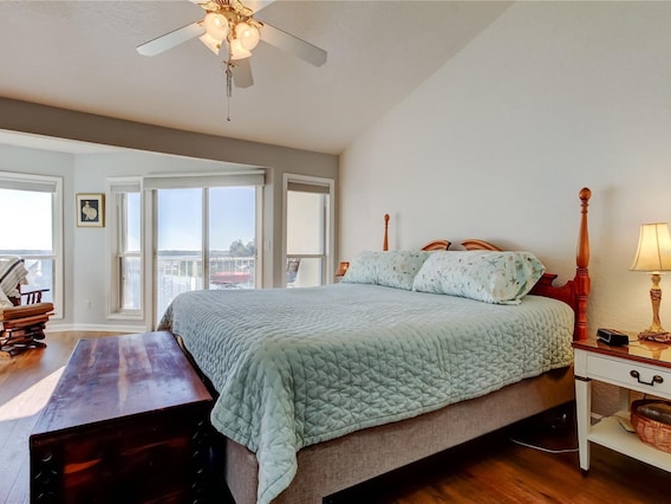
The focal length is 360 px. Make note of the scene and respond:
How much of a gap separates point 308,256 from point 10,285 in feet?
10.9

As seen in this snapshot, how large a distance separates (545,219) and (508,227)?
270 millimetres

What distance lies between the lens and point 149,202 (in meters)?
4.46

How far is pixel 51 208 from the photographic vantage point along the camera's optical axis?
454 centimetres

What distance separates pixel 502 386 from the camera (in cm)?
177

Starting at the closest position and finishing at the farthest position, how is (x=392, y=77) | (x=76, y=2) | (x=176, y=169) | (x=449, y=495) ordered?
(x=449, y=495), (x=76, y=2), (x=392, y=77), (x=176, y=169)

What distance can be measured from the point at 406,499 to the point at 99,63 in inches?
132

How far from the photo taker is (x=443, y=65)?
10.7ft

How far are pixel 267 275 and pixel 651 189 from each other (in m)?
3.41

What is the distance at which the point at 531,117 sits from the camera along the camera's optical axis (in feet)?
8.70

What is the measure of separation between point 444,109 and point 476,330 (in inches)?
91.0

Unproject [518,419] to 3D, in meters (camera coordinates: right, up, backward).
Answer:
(0.95, -0.88, -1.92)

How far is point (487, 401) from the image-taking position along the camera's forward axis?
1.77m

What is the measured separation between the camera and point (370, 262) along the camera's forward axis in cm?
330

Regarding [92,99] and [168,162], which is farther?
[168,162]

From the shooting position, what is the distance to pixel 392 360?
140 centimetres

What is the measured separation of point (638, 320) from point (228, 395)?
2303 millimetres

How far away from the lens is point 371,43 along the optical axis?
2.85 meters

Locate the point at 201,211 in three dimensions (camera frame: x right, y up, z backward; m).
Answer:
(-1.71, 0.52, -4.53)

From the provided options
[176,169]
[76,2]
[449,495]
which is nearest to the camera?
[449,495]

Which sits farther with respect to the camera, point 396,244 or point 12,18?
point 396,244

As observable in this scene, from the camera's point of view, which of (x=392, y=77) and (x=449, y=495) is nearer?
(x=449, y=495)

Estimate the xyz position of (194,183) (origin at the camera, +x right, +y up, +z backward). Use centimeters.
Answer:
(-175, 84, -441)
